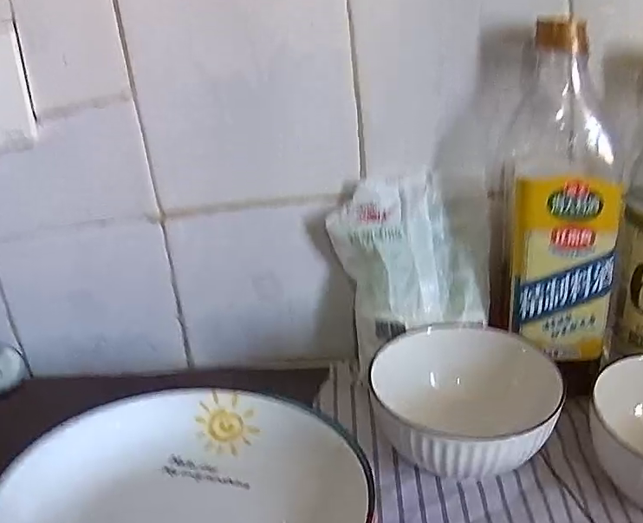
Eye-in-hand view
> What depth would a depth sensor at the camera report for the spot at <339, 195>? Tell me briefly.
Maybe 46.4 centimeters.
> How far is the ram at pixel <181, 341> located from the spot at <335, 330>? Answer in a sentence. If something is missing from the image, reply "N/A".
N/A
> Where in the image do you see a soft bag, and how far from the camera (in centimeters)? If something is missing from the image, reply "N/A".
<398, 251>, 44.3 centimeters
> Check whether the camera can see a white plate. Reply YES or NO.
YES
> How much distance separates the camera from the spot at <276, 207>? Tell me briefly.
Estimated at 46.7 centimeters.
